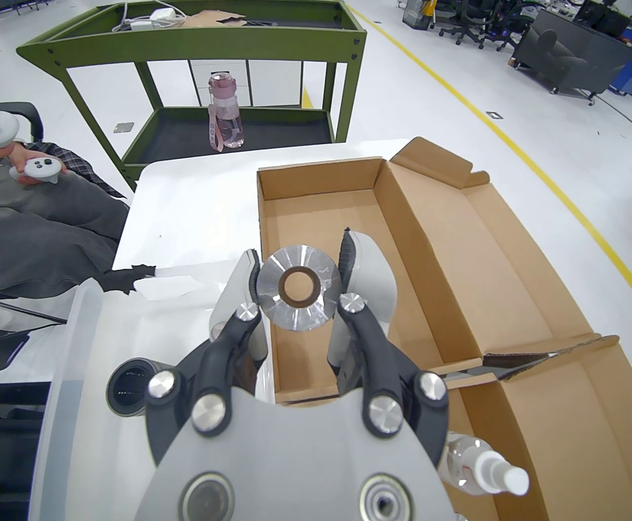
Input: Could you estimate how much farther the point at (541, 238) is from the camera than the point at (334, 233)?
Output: About 74.9 cm.
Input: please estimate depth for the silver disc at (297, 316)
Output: I'd estimate 10.9 cm.
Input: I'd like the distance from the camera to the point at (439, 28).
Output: Estimated at 313.1 cm.
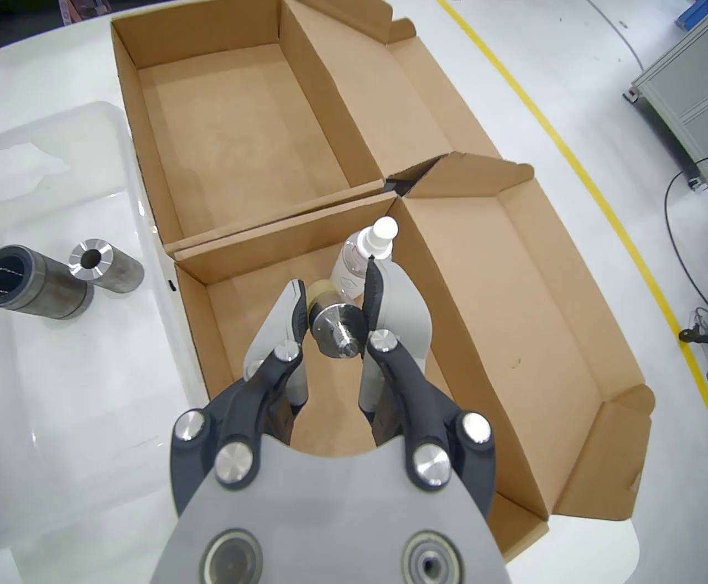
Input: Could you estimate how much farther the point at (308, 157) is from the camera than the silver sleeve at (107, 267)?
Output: About 11.7 cm.
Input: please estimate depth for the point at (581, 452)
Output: I'd estimate 25.2 cm.
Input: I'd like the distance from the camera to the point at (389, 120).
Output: Estimated at 31.6 cm.
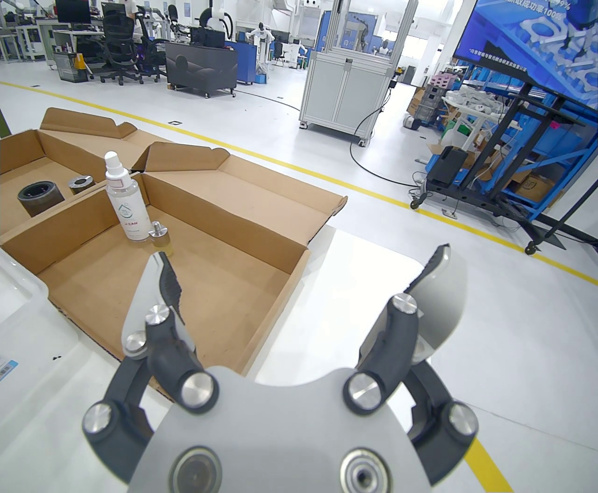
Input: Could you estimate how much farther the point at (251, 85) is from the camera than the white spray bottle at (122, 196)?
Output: About 434.7 cm.
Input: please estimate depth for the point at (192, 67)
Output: I'd estimate 306.2 cm.
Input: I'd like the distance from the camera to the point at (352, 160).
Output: Estimated at 232.0 cm.
